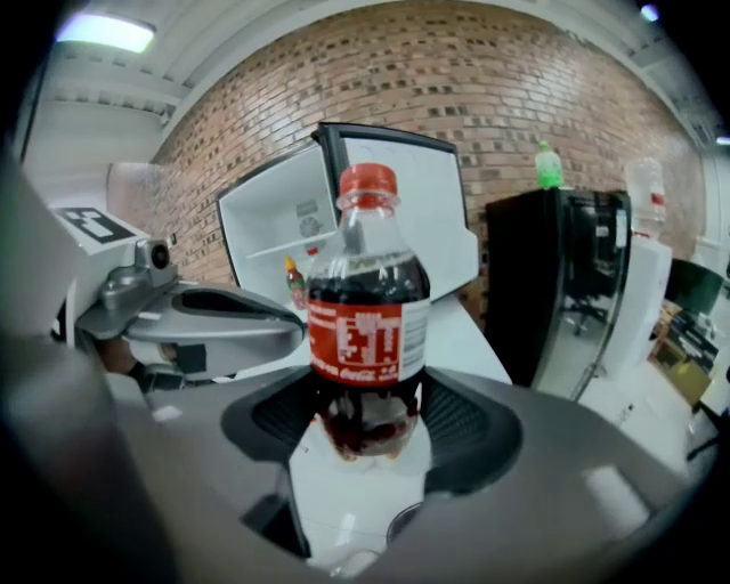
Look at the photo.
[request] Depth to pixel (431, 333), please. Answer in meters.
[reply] 0.380 m
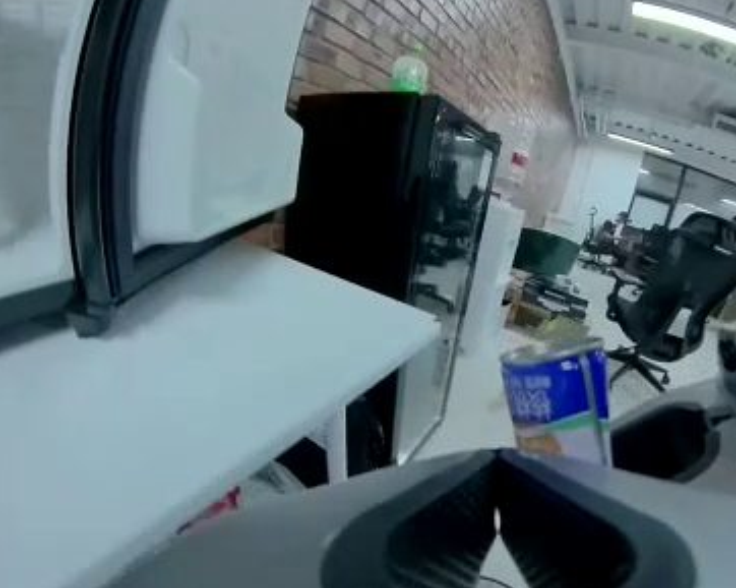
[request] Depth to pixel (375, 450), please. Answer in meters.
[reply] 0.732 m
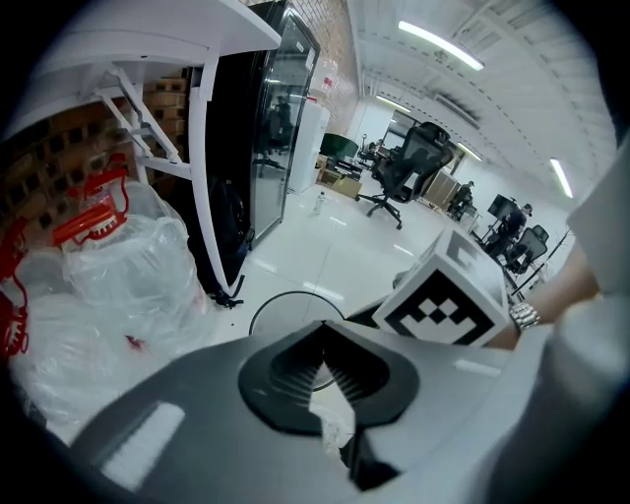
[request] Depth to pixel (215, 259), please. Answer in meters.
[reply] 0.389 m
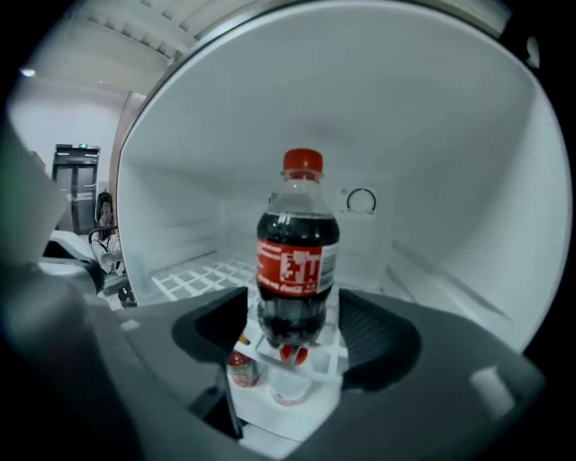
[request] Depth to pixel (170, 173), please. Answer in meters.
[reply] 0.176 m
